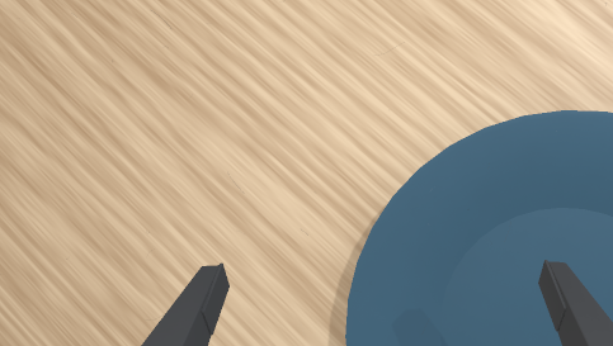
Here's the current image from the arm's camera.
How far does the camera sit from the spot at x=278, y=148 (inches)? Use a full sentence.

The distance between the lens and the spot at x=278, y=148 is 11.1 inches.

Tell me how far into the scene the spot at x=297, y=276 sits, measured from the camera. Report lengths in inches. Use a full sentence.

From the lens, the spot at x=297, y=276 is about 10.6 inches away.

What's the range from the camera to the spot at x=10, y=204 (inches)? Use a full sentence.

The spot at x=10, y=204 lies at roughly 13.3 inches from the camera.

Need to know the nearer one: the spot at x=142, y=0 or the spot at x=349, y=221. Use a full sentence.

For the spot at x=142, y=0 versus the spot at x=349, y=221, closer to the camera is the spot at x=349, y=221.

